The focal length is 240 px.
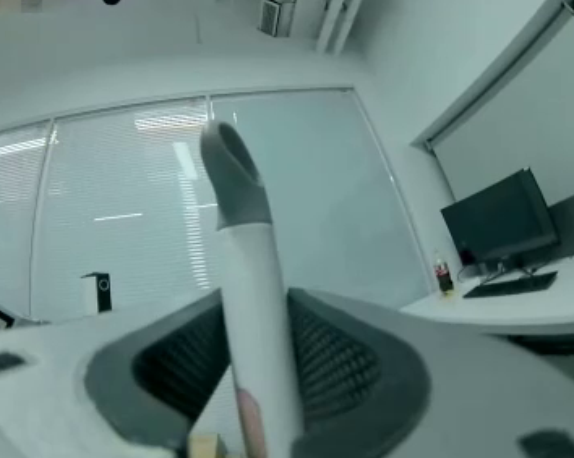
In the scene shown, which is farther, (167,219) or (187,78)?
(187,78)

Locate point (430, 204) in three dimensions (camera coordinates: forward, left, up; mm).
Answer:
(1560, -979, 132)

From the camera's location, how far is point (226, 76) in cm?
148.8

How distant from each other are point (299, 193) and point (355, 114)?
2.620 feet

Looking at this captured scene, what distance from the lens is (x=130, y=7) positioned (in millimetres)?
1441

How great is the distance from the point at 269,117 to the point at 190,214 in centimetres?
81.6

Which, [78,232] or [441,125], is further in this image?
[441,125]

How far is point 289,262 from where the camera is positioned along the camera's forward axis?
133.6cm

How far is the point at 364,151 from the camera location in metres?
1.580

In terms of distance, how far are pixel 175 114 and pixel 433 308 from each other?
1839 mm

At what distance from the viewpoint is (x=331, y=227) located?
1421 mm

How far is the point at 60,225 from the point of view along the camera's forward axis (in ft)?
3.584

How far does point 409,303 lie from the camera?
4.591 feet

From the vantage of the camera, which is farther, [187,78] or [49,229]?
[187,78]

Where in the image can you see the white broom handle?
[247, 292]

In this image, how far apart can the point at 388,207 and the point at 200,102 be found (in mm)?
1421

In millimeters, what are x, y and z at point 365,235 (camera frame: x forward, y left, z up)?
(1450, -465, -47)

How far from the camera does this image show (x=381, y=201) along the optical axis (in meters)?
1.521
